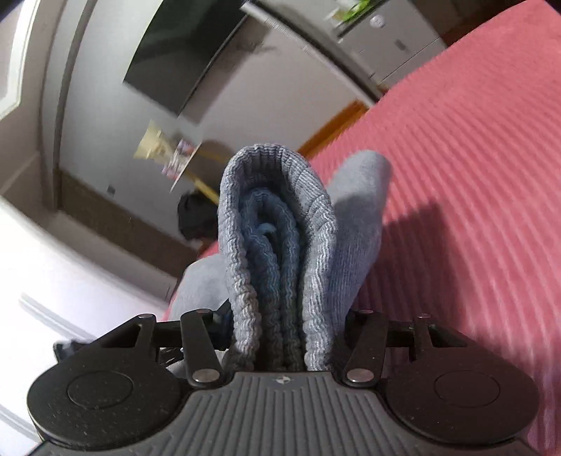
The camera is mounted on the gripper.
Operator: If you stretched a string from point (398, 153) straight to point (481, 101), how long would it be?
[a] 23 cm
[b] 12 cm
Robot: [b] 12 cm
Operator: the depth at point (145, 248)?
[a] 277 cm
[b] 177 cm
Robot: [a] 277 cm
Operator: Find the real distance, not the image one, between point (204, 347) and point (78, 281).
[a] 358 cm
[b] 654 cm
[c] 196 cm
Robot: [c] 196 cm
Operator: Which is the more faraway one, point (374, 362) or point (481, 101)?
[a] point (481, 101)
[b] point (374, 362)
Robot: [a] point (481, 101)
